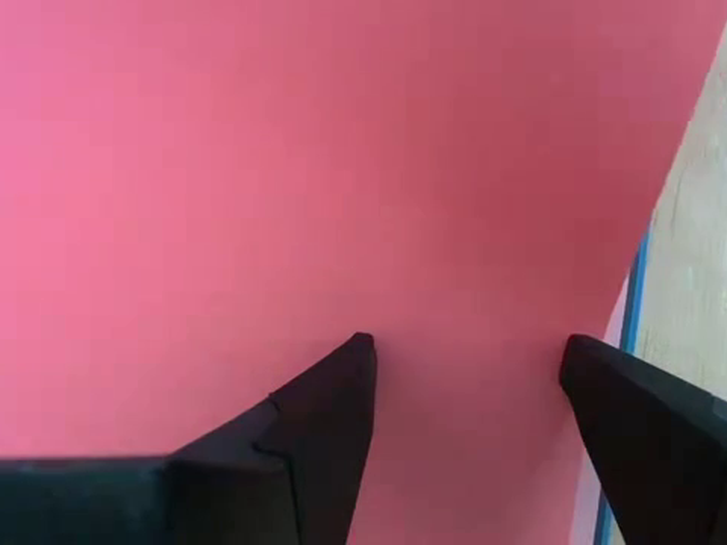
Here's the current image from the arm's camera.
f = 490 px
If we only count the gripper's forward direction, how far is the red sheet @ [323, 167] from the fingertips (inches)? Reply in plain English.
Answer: In the pointing direction, the distance still to close between the jaws and the red sheet @ [323, 167] is 0.6 inches.
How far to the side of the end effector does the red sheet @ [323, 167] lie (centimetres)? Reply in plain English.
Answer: The sideways correction needed to align the end effector with the red sheet @ [323, 167] is 3.4 centimetres to the left.
